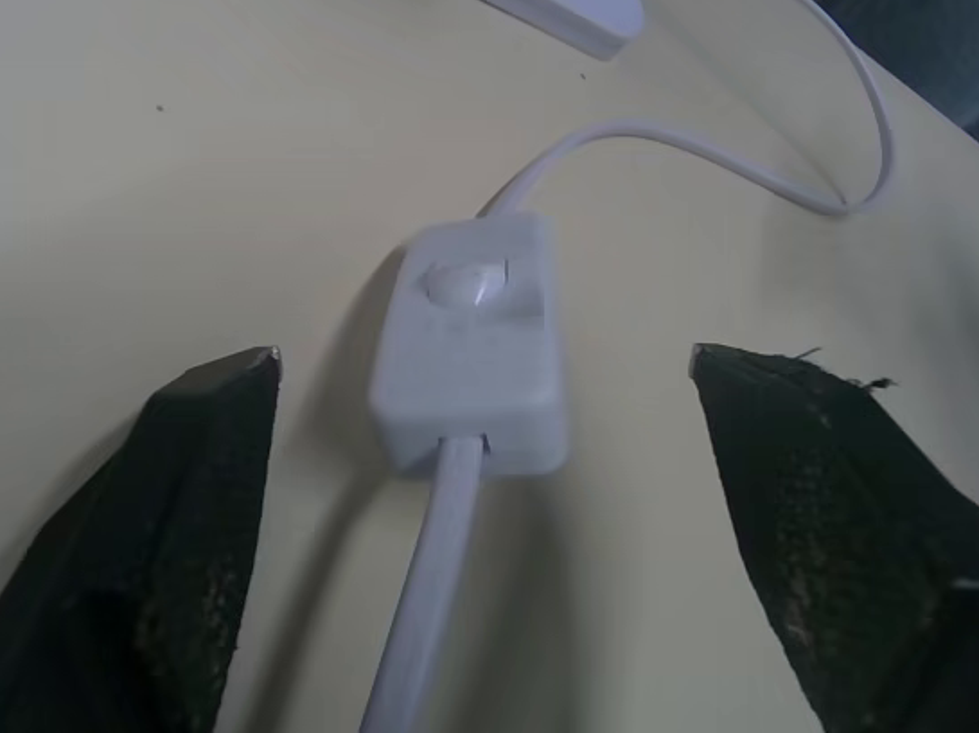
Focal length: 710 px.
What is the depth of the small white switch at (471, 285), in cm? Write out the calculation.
True size ≈ 1.3 cm
Endpoints: (426, 288), (505, 284)
Apparent size = √((505 − 426)² + (288 − 284)²) = 79 px
Depth = focal length × true size ÷ apparent size = 710 × 1.3 ÷ 79 = 11.7 cm
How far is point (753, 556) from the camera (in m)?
0.084
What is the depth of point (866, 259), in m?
0.265
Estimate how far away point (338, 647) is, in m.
0.092
